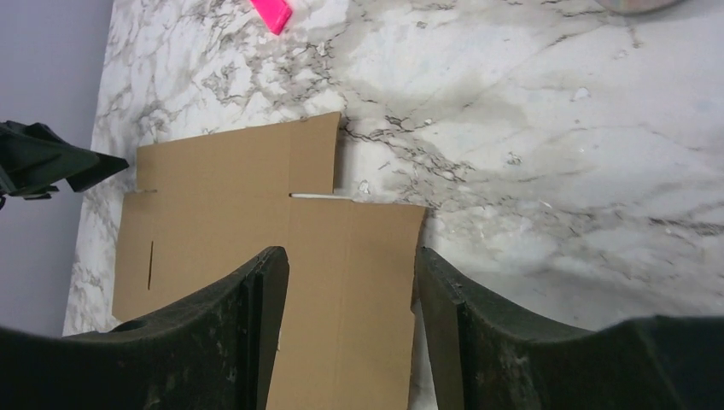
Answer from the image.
The nearer to the camera, of the surface at (77, 294) and the surface at (519, 163), is the surface at (519, 163).
Given the surface at (528, 153) and the surface at (240, 248), the farther one from the lens is the surface at (240, 248).
From the camera's viewpoint, the closer of the surface at (411, 67) and the surface at (625, 307) is the surface at (625, 307).
